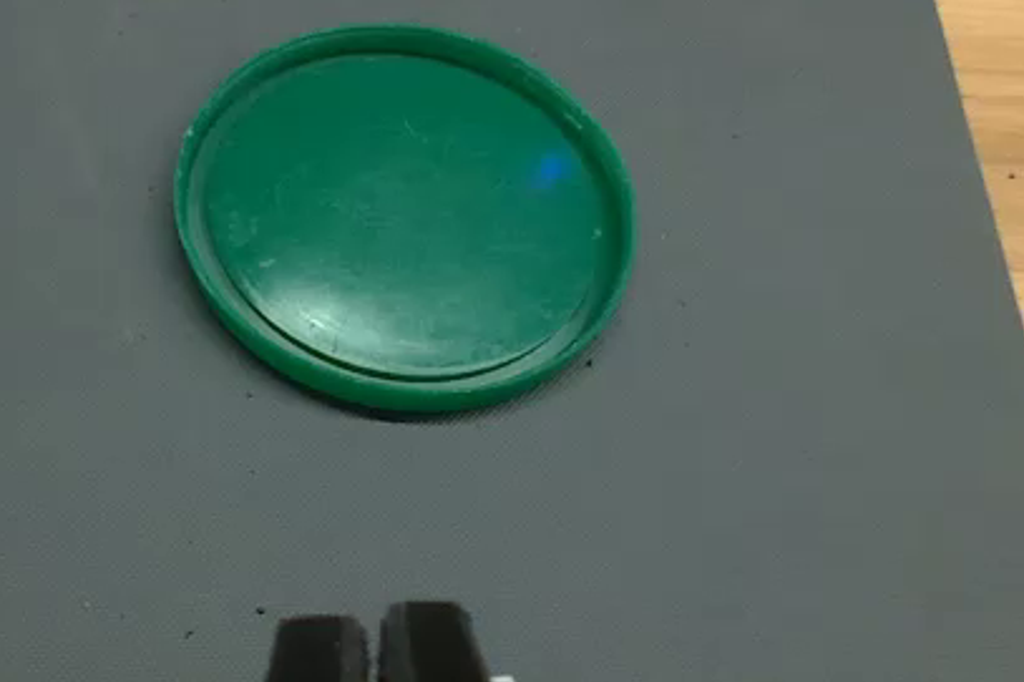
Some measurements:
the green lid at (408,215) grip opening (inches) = 3.4
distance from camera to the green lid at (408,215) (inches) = 11.2
